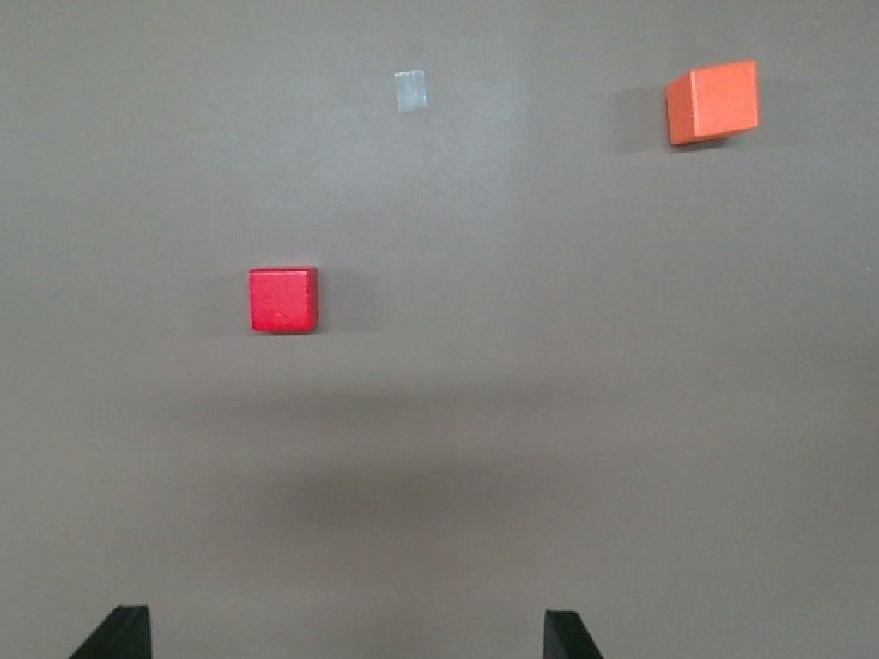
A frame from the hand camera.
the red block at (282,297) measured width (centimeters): 6
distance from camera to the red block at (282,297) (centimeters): 53
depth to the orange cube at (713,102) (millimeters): 502
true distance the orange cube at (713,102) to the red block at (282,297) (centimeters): 36
